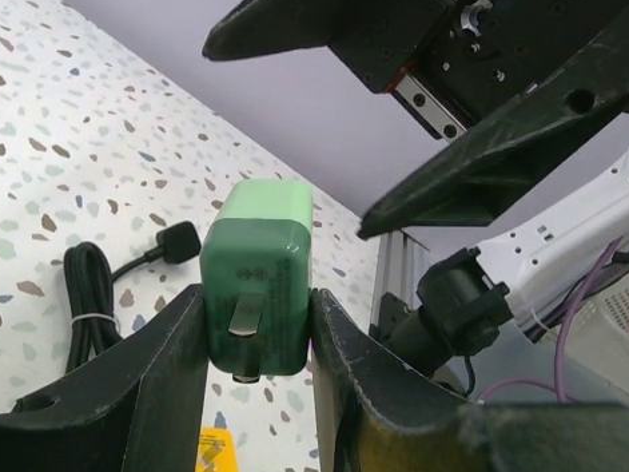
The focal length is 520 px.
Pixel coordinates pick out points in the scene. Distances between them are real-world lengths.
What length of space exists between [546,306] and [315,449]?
1.752 feet

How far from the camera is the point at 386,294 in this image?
0.679 metres

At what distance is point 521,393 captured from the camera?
2.399ft

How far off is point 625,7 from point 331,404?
0.554ft

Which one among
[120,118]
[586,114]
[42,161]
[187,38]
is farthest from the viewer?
[187,38]

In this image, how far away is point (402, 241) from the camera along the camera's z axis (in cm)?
84.2

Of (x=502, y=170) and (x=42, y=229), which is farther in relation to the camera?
(x=42, y=229)

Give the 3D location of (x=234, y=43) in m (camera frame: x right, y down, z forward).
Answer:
(-0.030, -0.072, 0.189)

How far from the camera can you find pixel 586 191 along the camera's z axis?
50.2 cm

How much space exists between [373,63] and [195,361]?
0.162 meters

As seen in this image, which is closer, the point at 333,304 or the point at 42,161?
the point at 333,304

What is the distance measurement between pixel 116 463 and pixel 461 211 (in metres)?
0.164

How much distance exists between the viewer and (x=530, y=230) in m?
0.509

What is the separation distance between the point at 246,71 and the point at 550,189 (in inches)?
19.11

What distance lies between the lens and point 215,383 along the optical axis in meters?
0.435

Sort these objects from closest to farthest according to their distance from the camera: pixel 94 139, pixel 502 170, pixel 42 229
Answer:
pixel 502 170, pixel 42 229, pixel 94 139

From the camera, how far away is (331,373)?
9.3 cm

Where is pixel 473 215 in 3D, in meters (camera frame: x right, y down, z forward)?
(0.062, -0.008, 0.208)

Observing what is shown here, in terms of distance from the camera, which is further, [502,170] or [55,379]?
[55,379]

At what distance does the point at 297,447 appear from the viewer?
1.441 ft

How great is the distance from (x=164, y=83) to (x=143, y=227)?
319 millimetres

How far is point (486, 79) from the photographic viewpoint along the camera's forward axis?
0.215 metres

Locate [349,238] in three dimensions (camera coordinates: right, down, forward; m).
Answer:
(0.048, 0.003, 0.747)
